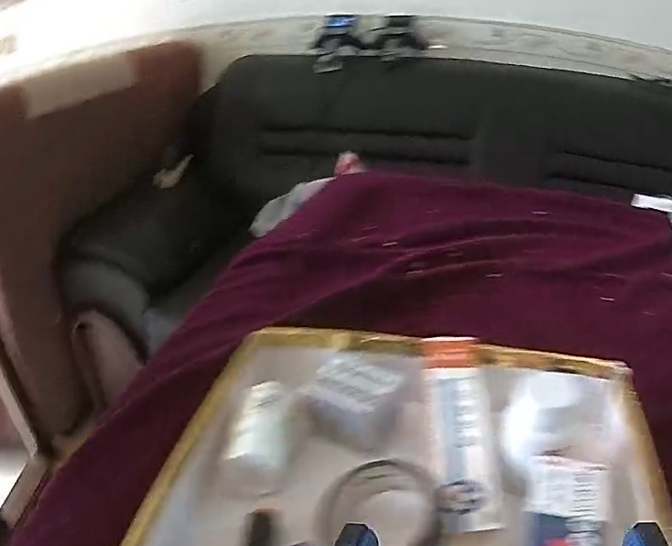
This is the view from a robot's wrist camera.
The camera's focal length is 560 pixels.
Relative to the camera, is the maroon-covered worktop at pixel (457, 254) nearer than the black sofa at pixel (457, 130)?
Yes
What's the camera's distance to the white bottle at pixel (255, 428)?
Around 28cm
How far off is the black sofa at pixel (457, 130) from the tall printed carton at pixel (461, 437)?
Around 130cm
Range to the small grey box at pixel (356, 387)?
Around 30cm
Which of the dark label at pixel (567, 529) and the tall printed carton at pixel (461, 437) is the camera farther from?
The tall printed carton
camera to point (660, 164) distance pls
Around 134cm
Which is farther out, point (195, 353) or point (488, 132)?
Point (488, 132)
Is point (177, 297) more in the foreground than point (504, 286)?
No
